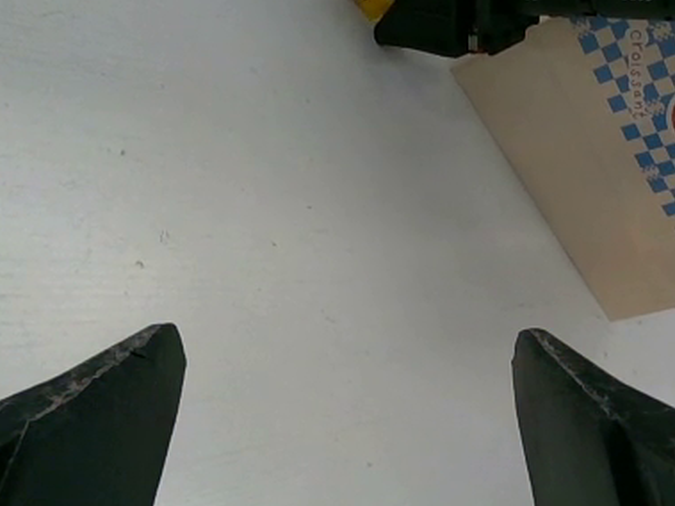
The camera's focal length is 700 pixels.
Tell me the distance from the camera to the surface at 588,82.
Roughly 491 mm

Need the closer of the surface at 130,451 and the surface at 426,371 to the camera.
The surface at 130,451

what is distance of the surface at 440,34 to the camera
Roughly 445 mm

Between the surface at 284,48 and the surface at 369,202, what's the distance?
Roughly 109 mm

Tell me which of the surface at 642,348 and the surface at 284,48 sits nearer to the lens.
The surface at 284,48

distance camera the surface at 369,202
Roughly 453 mm

Length of the straight line joining the surface at 588,82 and the surface at 642,348?
Roughly 295 mm

